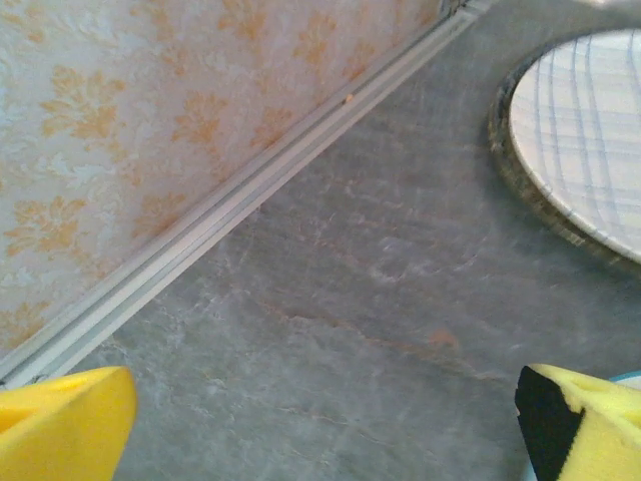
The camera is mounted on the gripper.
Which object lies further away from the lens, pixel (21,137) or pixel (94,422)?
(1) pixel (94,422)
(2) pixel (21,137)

2

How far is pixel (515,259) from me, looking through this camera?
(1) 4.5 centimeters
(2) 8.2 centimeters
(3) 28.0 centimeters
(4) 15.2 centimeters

3

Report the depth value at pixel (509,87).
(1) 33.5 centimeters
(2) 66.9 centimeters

1

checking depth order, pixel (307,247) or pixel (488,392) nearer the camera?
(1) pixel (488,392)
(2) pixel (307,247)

1

